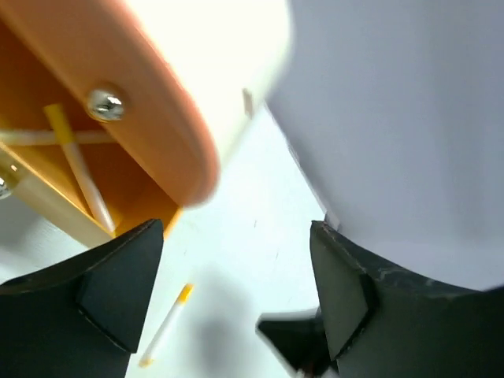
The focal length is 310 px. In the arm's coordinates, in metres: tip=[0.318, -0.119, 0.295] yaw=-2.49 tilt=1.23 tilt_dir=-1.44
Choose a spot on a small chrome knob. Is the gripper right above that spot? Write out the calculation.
Small chrome knob: at (105, 106)
Where the gripper would land: (84, 221)
Offset right in the image ≈ -0.024 m, ignoring height (the point only appears right of the landing spot because of the viewpoint)
Offset up in the image ≈ 0.069 m
Image right, in the arm's axes = (cos(yaw), sin(yaw)) = (cos(-2.49), sin(-2.49)) = (-0.795, -0.606)
Image up, in the arm's axes = (-sin(yaw), cos(yaw)) = (0.606, -0.795)
Move = offset right × image right + offset up × image up = -0.024 × (-0.795, -0.606) + 0.069 × (0.606, -0.795) = (0.061, -0.040) m
New position = tip + move = (0.318, -0.119) + (0.061, -0.040) = (0.379, -0.159) m
Distance to move = √(0.061² + (-0.040)²) = 0.073 m
Lined up (within 0.02 m)? 0.073 ≥ 0.02, so no
